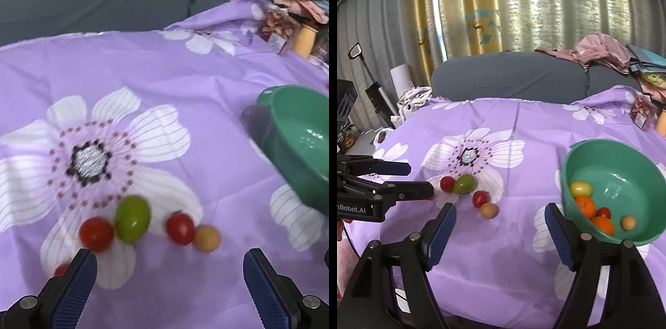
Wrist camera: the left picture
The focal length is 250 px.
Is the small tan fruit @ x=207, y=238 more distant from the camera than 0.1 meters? Yes
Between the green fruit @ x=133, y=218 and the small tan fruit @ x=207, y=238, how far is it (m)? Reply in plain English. The estimated distance from the green fruit @ x=133, y=218 to the small tan fruit @ x=207, y=238 is 0.069 meters.
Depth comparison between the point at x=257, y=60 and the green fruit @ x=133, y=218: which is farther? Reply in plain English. Comparing the point at x=257, y=60 with the green fruit @ x=133, y=218, the object at greater depth is the point at x=257, y=60.
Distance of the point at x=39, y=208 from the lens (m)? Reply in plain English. The z-distance from the camera to the point at x=39, y=208 is 0.216 meters.
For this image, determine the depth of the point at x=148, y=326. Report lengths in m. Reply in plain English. The point at x=148, y=326 lies at roughly 0.173 meters from the camera.
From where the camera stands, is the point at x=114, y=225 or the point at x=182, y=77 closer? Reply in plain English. From the camera's viewpoint, the closer of the point at x=114, y=225 and the point at x=182, y=77 is the point at x=114, y=225.
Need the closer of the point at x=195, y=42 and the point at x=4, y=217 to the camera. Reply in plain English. Comparing the point at x=195, y=42 and the point at x=4, y=217, the smaller distance from the camera belongs to the point at x=4, y=217.
